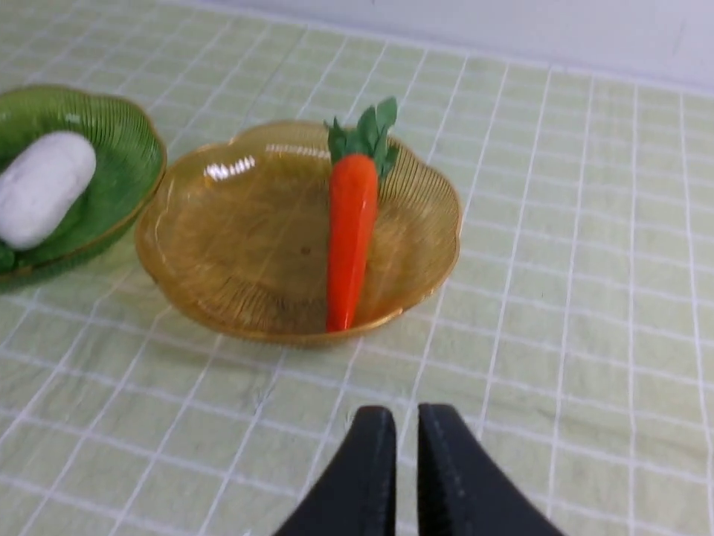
Question: Under 49 cm from the camera, the spot at (278,80)?
Answer: No.

Question: Estimate how far from the lens the spot at (400,402) is. Use cm.
Answer: 46.1 cm.

Question: Estimate the camera's range to the spot at (447,62). Use cm.
Answer: 79.1 cm.

Question: Which one is more distant from the lens: the spot at (489,351) or the spot at (404,66)?
Answer: The spot at (404,66).

Question: Range to the spot at (629,88) (cm)?
Answer: 75.7 cm.

Question: Estimate the camera's range to the spot at (211,458). Use cm.
Answer: 43.1 cm.

Question: Estimate, in the real 3D scene, the distance from the spot at (278,80) to the spot at (447,62). Use cm.
Answer: 19.8 cm.

